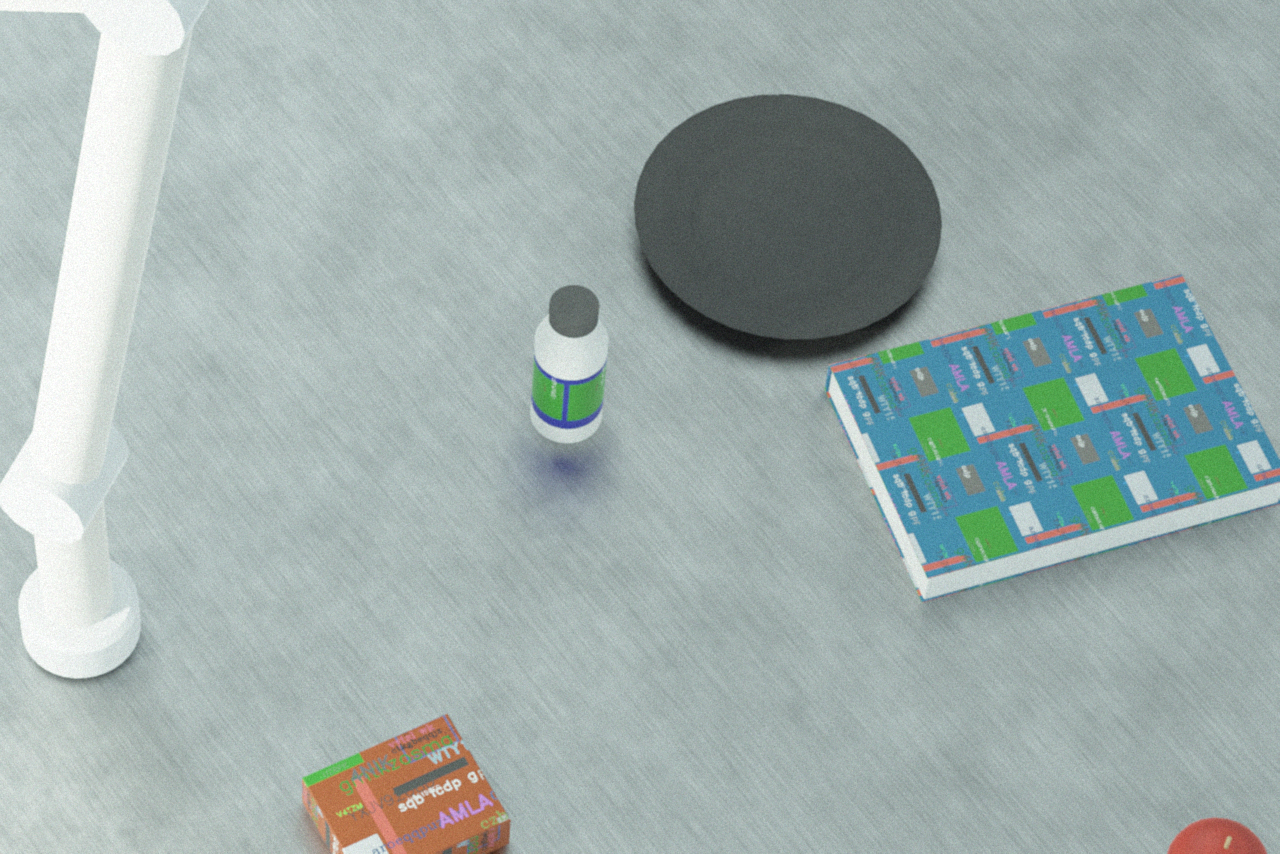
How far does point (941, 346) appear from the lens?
7.859 ft

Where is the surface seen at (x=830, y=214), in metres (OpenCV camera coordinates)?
(0.122, -0.137, 2.479)

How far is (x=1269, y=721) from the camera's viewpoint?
2.288 metres

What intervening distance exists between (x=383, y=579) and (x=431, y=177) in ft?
1.007

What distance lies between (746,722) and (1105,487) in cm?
27.0

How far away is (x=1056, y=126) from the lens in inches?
99.88

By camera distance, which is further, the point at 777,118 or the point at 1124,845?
the point at 777,118

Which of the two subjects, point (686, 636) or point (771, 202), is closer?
point (686, 636)

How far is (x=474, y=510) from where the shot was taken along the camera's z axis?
2340 millimetres

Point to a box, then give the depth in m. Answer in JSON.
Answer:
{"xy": [408, 798], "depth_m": 2.191}

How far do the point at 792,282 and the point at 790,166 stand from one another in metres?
0.094

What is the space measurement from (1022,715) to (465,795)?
339 mm

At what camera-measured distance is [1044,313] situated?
241.4cm

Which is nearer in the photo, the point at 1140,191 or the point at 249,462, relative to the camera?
the point at 249,462

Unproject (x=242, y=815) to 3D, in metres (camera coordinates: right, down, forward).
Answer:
(-0.228, 0.223, 2.212)

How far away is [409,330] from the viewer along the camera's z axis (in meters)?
2.413

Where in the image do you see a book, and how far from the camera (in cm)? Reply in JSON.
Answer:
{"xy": [1053, 436], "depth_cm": 236.2}

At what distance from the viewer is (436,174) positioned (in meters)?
2.484

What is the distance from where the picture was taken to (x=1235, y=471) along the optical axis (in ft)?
7.726
